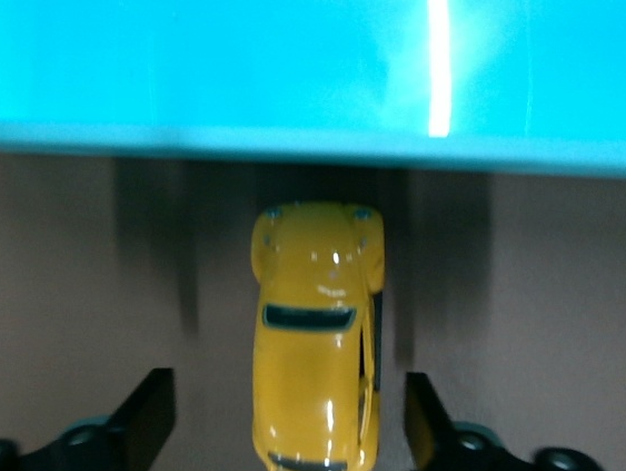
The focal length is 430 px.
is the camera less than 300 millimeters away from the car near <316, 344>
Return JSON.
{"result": true}
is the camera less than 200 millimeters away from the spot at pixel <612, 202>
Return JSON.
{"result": true}
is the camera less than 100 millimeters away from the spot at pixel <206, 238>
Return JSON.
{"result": false}
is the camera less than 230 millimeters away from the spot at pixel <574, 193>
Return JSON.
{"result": true}
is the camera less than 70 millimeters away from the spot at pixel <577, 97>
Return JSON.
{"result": false}
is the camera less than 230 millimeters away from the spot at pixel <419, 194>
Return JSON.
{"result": true}
